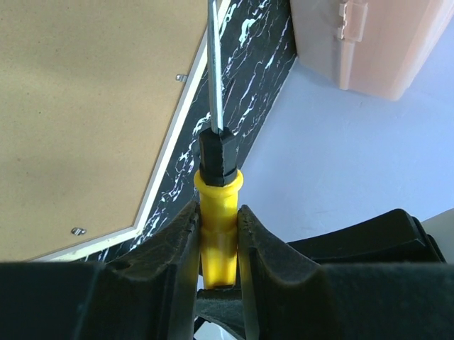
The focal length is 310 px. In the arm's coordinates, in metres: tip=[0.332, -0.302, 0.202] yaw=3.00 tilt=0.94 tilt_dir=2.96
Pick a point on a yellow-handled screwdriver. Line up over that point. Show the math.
Yellow-handled screwdriver: at (218, 177)
Spot straight below the gripper: (20, 81)
Offset right in the picture ≈ -0.007 m (measured in the arm's xy plane; from this camera angle, the point appears right of the landing spot)
Offset up in the picture ≈ 0.038 m (measured in the arm's xy plane; from this camera angle, the point appears below the landing spot)
Picture right, in the arm's axes = (cos(yaw), sin(yaw)) = (cos(3.00), sin(3.00)) = (-0.990, 0.141)
Picture up, in the arm's axes = (-sin(yaw), cos(yaw)) = (-0.141, -0.990)
Move = offset right * picture right + offset up * picture up = -0.007 * (-0.990, 0.141) + 0.038 * (-0.141, -0.990) = (0.002, -0.039) m
Goal = tip + move = (0.332, -0.302) + (0.002, -0.039) = (0.334, -0.341) m
Distance to move = sqrt(0.002^2 + (-0.039)^2) = 0.039 m
Lined up to begin with (within 0.02 m)? 0.039 >= 0.02, so no
